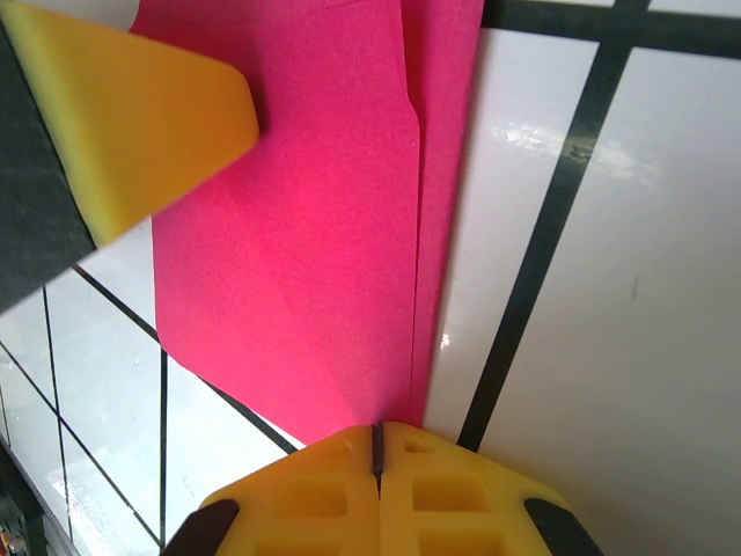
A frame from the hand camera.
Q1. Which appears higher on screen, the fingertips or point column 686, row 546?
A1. the fingertips

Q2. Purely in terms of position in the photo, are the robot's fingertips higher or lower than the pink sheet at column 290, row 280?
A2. lower

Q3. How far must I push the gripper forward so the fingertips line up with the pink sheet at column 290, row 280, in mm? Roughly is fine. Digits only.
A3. 22

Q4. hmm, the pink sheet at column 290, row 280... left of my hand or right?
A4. left

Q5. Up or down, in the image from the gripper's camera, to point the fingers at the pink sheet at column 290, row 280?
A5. up

